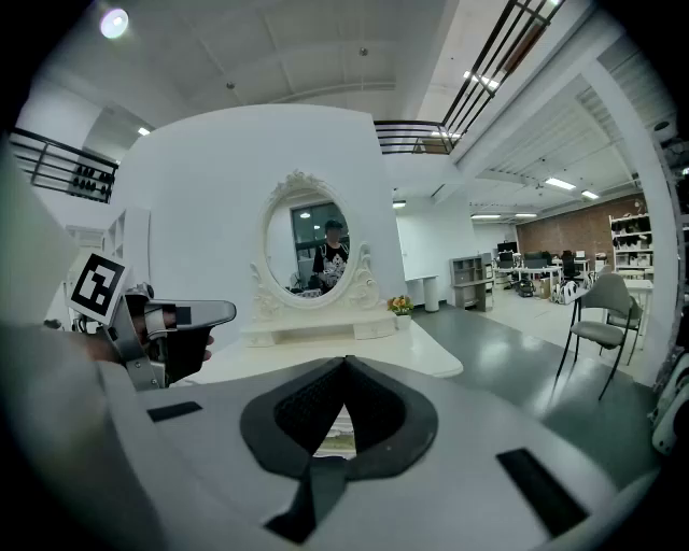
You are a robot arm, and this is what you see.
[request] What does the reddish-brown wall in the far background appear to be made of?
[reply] The wall appears to be made of brick.
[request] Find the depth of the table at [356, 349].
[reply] 1.9 ft, roughly.
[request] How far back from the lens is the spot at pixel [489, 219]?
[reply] Approximately 11.6 ft.
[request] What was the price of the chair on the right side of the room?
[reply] The price of the chair cannot be determined from the photo.
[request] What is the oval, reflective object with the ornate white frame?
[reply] A mirror
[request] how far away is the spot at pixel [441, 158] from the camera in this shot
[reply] Roughly 7.3 ft.
